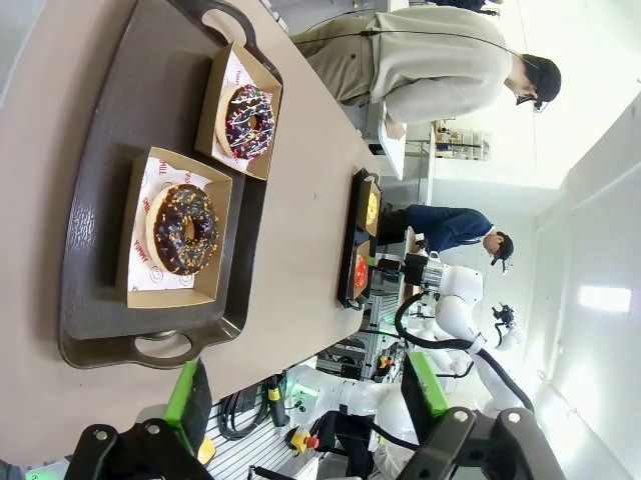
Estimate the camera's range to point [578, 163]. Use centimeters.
Looks like 314.8 centimeters.
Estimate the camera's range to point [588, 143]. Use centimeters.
Looks like 303.8 centimeters.
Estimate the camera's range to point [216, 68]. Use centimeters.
Looks like 38.1 centimeters.
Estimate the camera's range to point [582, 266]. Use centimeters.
Looks like 286.9 centimeters.
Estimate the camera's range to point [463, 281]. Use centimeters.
Looks like 95.3 centimeters.
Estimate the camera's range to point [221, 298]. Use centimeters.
Looks like 48.1 centimeters.
